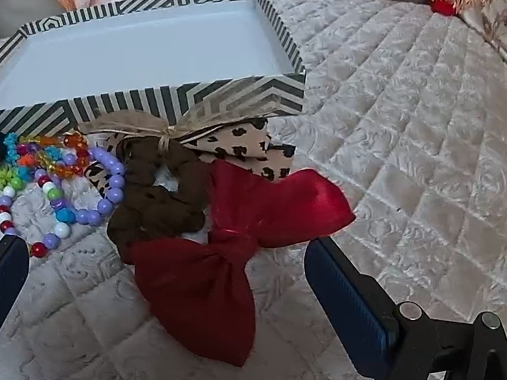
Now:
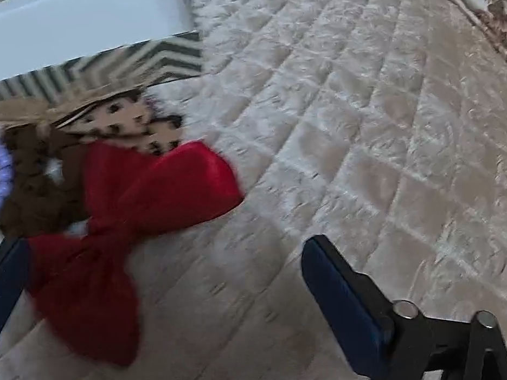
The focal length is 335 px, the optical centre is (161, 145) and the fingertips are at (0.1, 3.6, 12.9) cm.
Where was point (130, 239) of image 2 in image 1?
[251, 250]
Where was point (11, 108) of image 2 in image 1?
[129, 119]
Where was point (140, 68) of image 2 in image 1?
[248, 101]
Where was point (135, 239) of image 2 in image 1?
[253, 251]
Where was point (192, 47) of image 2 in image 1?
[297, 87]
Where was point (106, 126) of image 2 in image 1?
[229, 147]
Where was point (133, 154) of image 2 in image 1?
[251, 176]
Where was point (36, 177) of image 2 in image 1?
[152, 187]
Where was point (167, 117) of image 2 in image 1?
[282, 146]
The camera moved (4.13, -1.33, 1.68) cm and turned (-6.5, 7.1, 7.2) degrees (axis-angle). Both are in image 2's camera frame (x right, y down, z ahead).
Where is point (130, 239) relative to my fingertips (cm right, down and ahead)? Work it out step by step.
Same point in image 1: (251, 250)
Lens distortion: too large to triangulate
Depth by eye ≈ 13.7 cm
Right of the camera ≈ -1.3 cm
Down from the camera ≈ 4.0 cm
From the fingertips = (right, down, depth) - fingertips = (-1.3, 4.0, 13.7) - (0.1, 3.6, 12.9) = (-1.4, 0.4, 0.8) cm
Would closing now pinch that exact spot? maybe
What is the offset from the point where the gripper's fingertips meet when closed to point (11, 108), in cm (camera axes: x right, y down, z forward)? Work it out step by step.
Same point in image 1: (129, 119)
Lens distortion: too large to triangulate
Depth by eye ≈ 18.8 cm
Right of the camera ≈ -9.1 cm
Down from the camera ≈ -2.3 cm
From the fingertips = (right, down, depth) - fingertips = (-9.1, -2.3, 18.8) - (0.1, 3.6, 12.9) = (-9.2, -5.9, 5.9) cm
Would closing now pinch that exact spot? no
